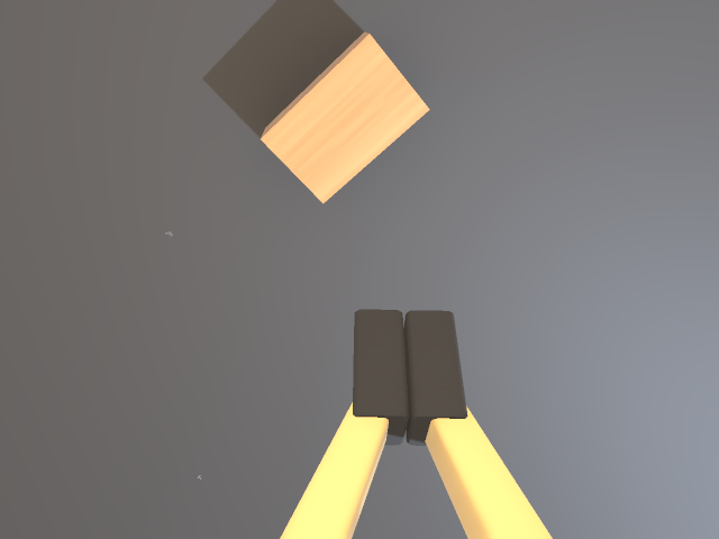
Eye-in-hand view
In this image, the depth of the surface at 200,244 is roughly 218 mm.
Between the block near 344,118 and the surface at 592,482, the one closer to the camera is the block near 344,118.
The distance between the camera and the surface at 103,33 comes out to 181 mm.
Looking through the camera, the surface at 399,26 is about 187 mm away.
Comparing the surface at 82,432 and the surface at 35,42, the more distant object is the surface at 82,432.
